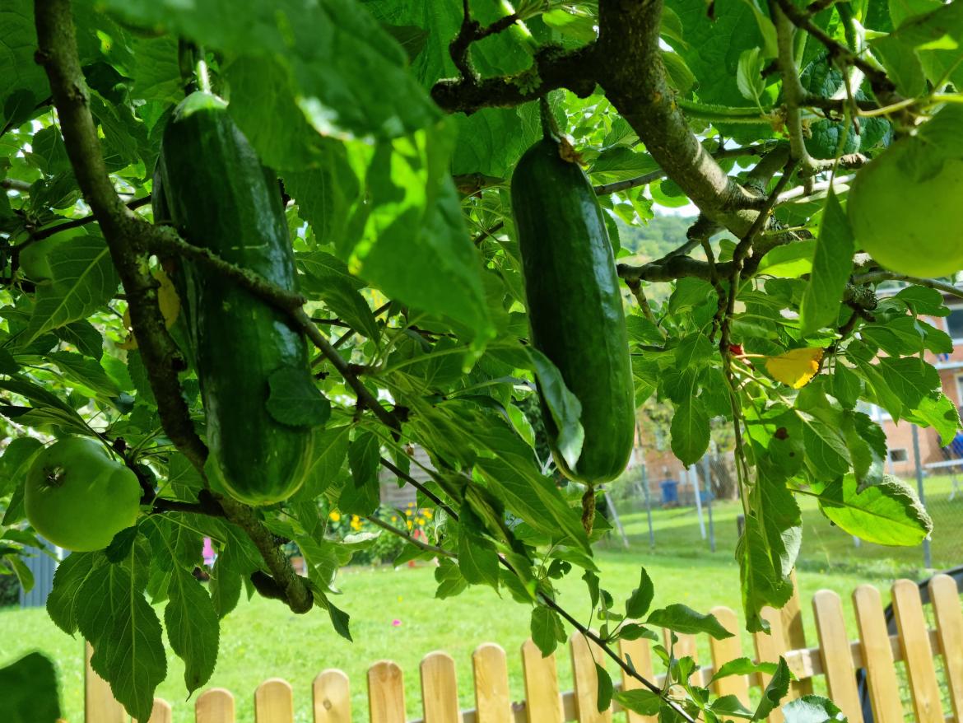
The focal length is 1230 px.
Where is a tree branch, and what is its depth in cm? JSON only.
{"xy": [520, 84], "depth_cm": 70.1}
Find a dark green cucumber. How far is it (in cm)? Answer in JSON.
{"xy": [230, 311], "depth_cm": 62.8}
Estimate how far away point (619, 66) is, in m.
0.640
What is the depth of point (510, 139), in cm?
91.3
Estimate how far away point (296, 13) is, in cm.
43.6
